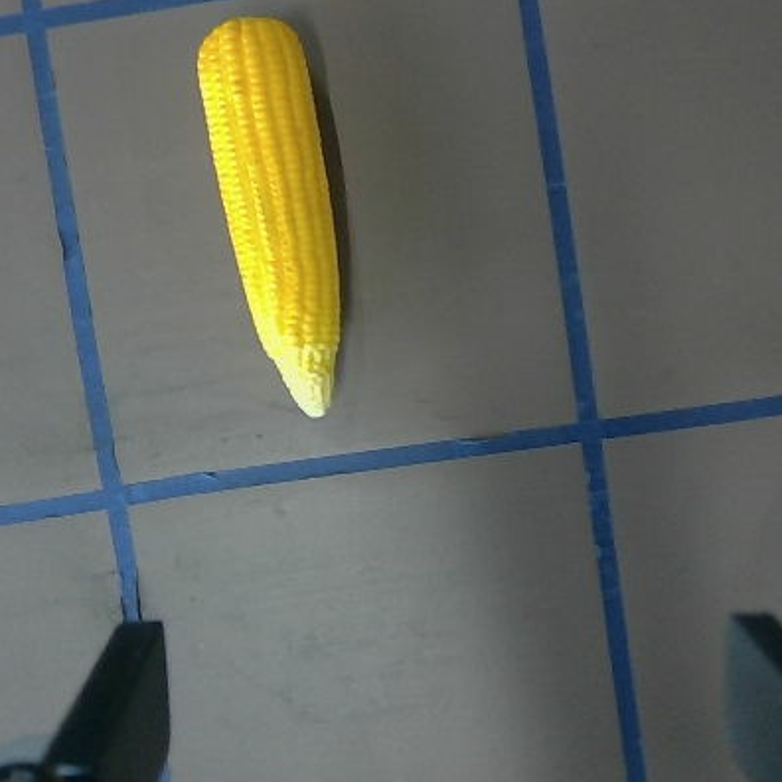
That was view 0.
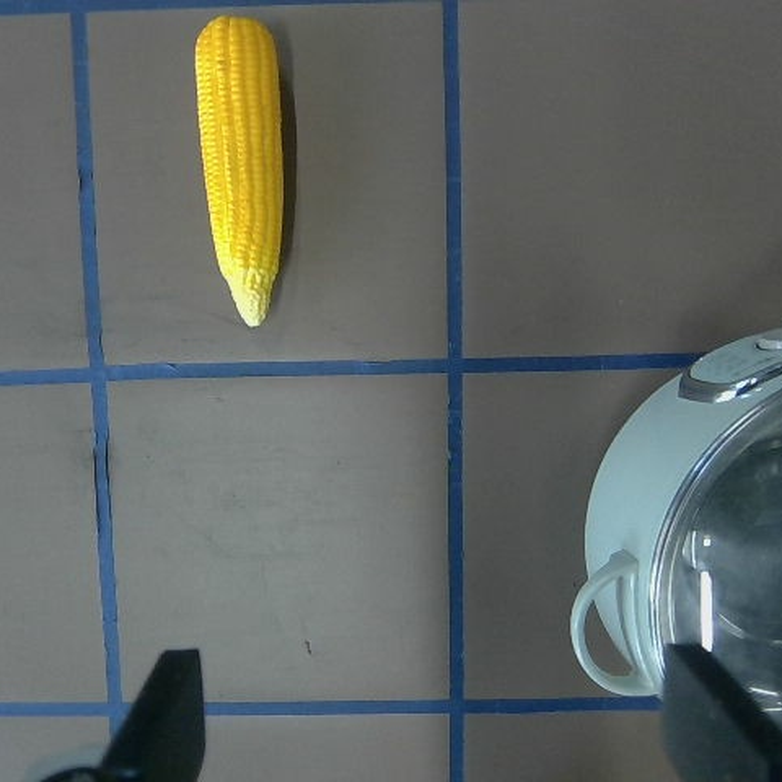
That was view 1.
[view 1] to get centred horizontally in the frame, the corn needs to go right.
